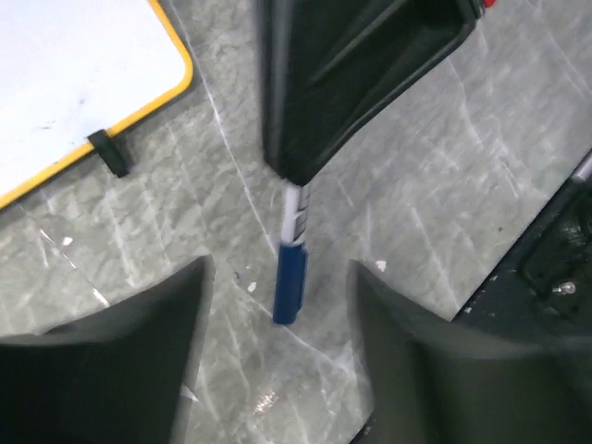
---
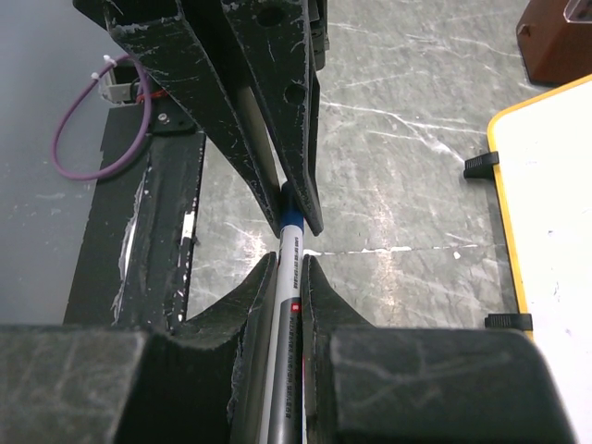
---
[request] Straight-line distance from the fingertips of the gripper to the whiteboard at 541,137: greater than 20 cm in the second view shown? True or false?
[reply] True.
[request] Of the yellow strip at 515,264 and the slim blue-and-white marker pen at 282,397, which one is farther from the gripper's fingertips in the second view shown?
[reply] The yellow strip.
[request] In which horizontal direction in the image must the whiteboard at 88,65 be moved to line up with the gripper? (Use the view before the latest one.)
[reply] Right.
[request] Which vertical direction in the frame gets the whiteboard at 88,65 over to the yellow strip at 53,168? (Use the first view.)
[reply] Down.
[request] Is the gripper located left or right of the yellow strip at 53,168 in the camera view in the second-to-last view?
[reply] Right.
